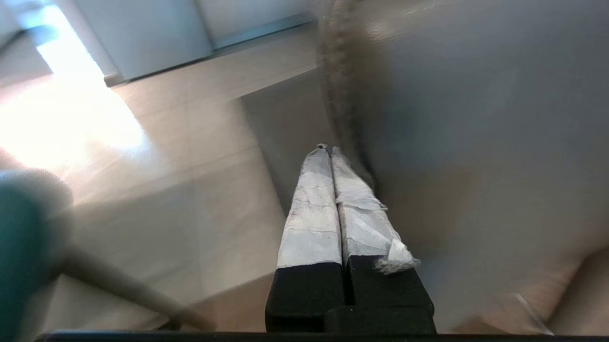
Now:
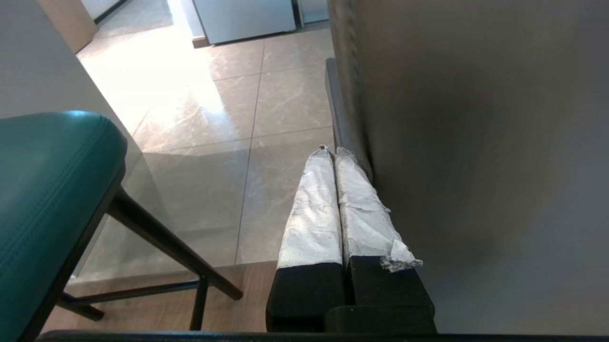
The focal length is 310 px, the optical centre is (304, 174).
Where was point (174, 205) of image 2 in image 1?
[120, 254]
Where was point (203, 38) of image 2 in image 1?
[116, 75]
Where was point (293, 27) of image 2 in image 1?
[210, 53]
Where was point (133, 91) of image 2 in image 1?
[45, 144]
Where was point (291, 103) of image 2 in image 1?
[224, 126]
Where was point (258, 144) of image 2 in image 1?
[199, 173]
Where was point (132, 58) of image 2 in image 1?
[36, 108]
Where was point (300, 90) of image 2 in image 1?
[230, 112]
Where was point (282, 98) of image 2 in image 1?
[214, 123]
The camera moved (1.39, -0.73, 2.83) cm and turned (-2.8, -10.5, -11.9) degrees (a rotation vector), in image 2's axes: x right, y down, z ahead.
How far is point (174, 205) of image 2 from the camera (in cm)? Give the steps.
Match in image 1: (120, 254)
Lens distortion: small
Without the rotation = (120, 254) rotated by (2.8, 10.5, 11.9) degrees = (181, 202)
Shift in x = 181 - 174 = 7 px, too small to triangulate
Depth by eye ≈ 117.1 cm
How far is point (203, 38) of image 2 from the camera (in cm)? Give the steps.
Match in image 1: (116, 75)
Lens distortion: small
Without the rotation = (116, 75) rotated by (2.8, 10.5, 11.9) degrees = (207, 38)
Shift in x = 207 - 203 = 4 px, too small to triangulate
Depth by eye ≈ 226.0 cm
